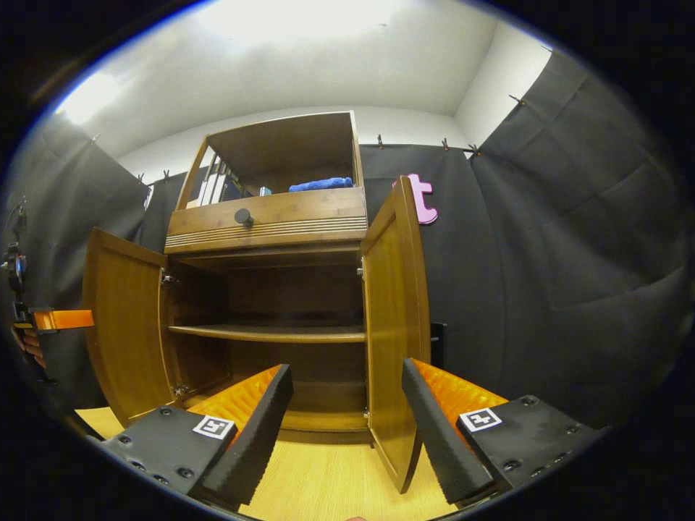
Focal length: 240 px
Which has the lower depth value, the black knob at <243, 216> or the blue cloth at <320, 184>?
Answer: the black knob
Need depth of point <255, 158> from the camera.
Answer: 34.5 inches
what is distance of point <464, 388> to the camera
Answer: 3.3 inches
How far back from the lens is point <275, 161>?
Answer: 36.1 inches
